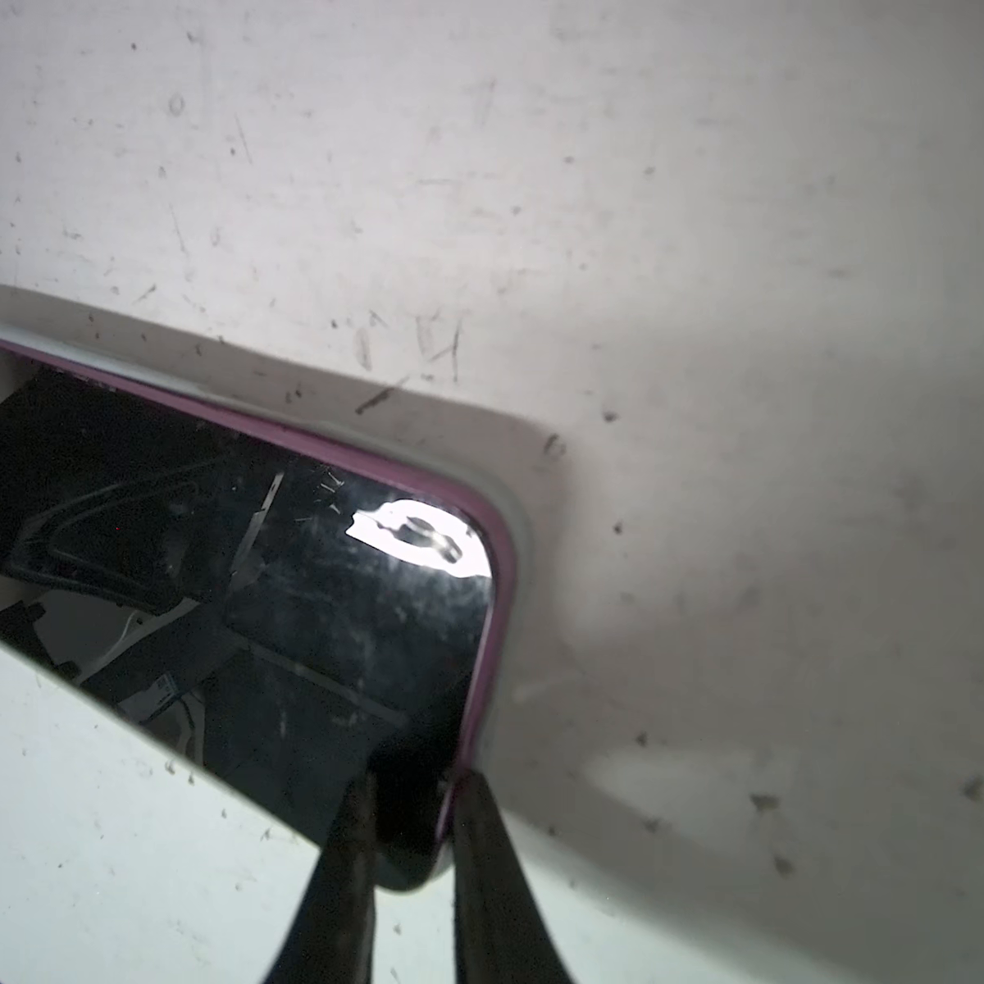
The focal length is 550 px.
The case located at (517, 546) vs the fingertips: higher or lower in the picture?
In the picture, the case located at (517, 546) appears higher than the fingertips.

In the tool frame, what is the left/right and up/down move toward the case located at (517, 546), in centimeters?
It's 1.8 cm right and 3.9 cm up in the gripper's frame.

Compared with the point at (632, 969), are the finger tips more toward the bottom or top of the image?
The finger tips are nearer the top of the image than the point at (632, 969).

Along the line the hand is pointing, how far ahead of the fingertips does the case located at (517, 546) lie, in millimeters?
14 mm along the approach axis.

